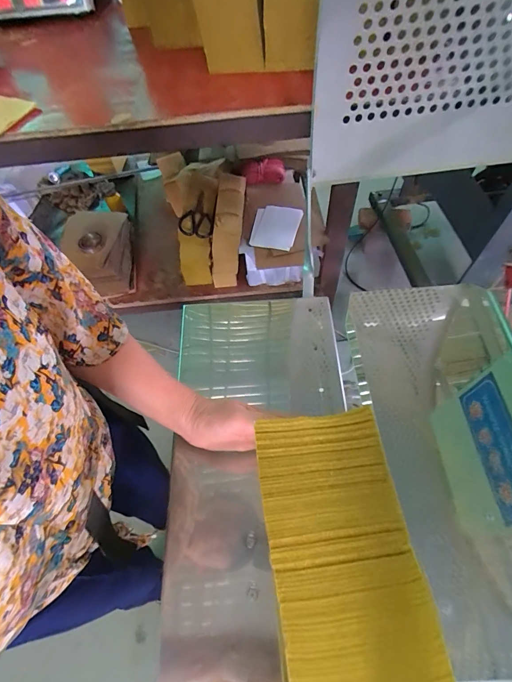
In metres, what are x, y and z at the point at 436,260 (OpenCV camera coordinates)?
(0.952, -0.422, 1.844)

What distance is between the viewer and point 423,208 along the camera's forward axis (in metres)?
1.677

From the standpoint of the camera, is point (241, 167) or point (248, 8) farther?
point (241, 167)

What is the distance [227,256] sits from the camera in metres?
1.038

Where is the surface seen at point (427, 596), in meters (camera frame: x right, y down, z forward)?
(0.135, 0.201, 0.261)

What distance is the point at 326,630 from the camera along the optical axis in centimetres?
25.2

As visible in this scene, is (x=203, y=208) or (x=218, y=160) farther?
(x=218, y=160)

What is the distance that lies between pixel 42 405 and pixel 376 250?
5.389ft

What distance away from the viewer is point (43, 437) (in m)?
0.233

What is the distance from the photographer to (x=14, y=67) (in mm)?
906

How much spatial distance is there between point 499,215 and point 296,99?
31.81 inches

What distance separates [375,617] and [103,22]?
129.4 centimetres

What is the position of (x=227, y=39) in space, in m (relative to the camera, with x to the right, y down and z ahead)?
(-0.056, -0.581, 0.700)

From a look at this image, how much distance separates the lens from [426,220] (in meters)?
1.731

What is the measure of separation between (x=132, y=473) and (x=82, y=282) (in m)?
0.411

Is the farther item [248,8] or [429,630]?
[248,8]

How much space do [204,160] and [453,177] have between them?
86.4 centimetres

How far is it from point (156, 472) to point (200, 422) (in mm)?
391

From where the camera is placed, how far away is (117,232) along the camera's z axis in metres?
1.152

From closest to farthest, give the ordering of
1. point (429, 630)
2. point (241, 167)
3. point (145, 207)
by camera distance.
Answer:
point (429, 630) → point (241, 167) → point (145, 207)

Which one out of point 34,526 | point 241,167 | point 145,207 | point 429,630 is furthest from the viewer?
point 145,207

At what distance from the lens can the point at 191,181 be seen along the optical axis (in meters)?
1.069

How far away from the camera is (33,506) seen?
217 mm
